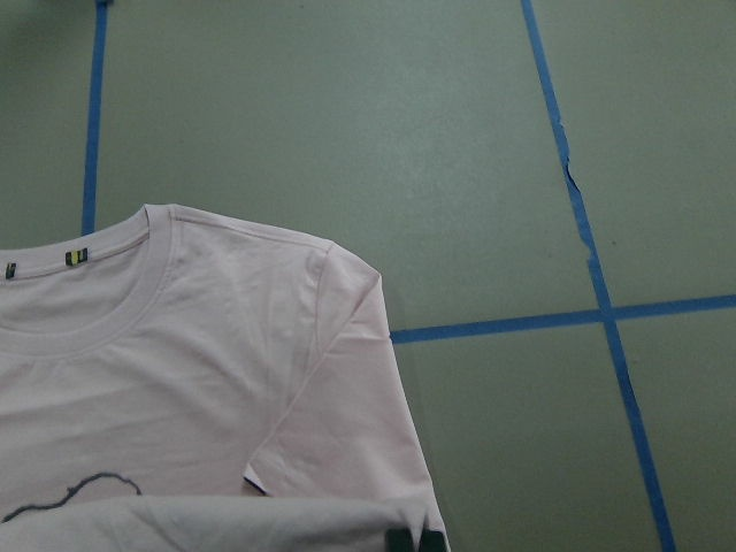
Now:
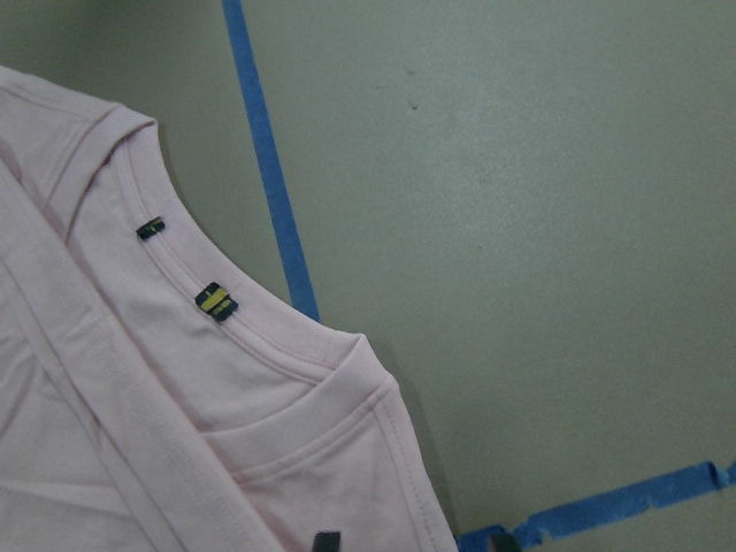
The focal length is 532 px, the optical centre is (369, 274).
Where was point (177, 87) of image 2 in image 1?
[53, 104]
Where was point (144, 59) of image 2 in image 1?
[38, 82]
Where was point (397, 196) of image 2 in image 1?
[155, 190]
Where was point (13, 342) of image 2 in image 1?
out of view
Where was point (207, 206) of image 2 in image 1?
[51, 177]
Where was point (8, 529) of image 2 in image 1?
out of view
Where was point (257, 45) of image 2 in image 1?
[106, 87]
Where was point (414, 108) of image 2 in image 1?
[182, 143]
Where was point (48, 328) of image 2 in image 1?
out of view
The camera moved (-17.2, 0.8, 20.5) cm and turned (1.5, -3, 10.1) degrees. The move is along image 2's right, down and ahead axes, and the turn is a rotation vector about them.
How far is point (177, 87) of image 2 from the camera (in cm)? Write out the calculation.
Same point in image 1: (53, 104)
Lens distortion: small
With the camera's turn undone = (53, 104) rotated by (-1.5, 3, -10.1) degrees = (69, 177)
Disparity in x = 69 - 177 = -108 px
Pixels from centre = 69 - 369 = -300 px
Depth = (focal length · move right - pixels from centre · move ahead) / disparity = (532 · (-17.2) - (-300) · 20.5) / (-108) = (-9150.4 - (-6150)) / (-108) = -3000.4 / (-108) = 27.8 cm
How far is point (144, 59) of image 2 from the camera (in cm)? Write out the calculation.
Same point in image 1: (38, 82)
Lens distortion: small
With the camera's turn undone = (38, 82) rotated by (-1.5, 3, -10.1) degrees = (52, 159)
Disparity in y = 159 - 59 = 100 px
Pixels from centre = 159 - 274 = -115 px
Depth = (focal length · move down - pixels from centre · move ahead) / disparity = (532 · 0.8 - (-115) · 20.5) / 100 = (425.6 - (-2357.5)) / 100 = 2783.1 / 100 = 27.8 cm
